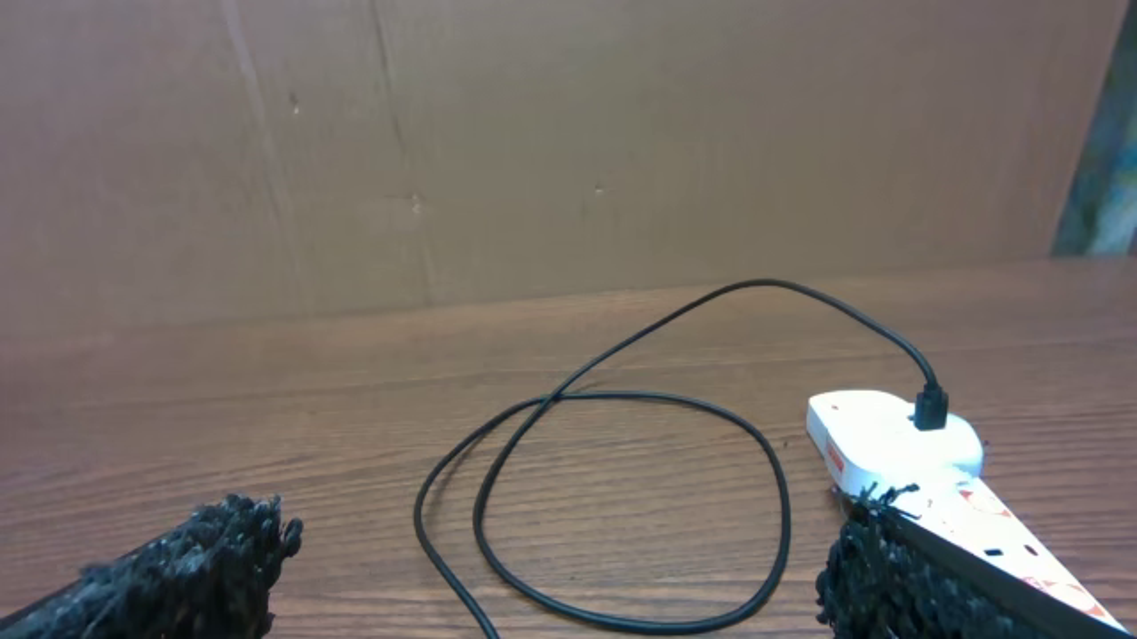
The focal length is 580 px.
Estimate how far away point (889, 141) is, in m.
0.566
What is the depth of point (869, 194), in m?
0.589
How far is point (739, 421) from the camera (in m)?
0.407
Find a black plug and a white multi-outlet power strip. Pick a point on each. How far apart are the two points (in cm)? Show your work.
Black plug: pixel (930, 418), depth ≈ 29.2 cm
White multi-outlet power strip: pixel (882, 455), depth ≈ 28.9 cm
Gap across the image ≈ 3.2 cm
Depth gap = 29.2 − 28.9 = 0.3 cm
Distance = √(gap across the image² + depth gap²) = √(3.2² + 0.3²) = 3.2 cm
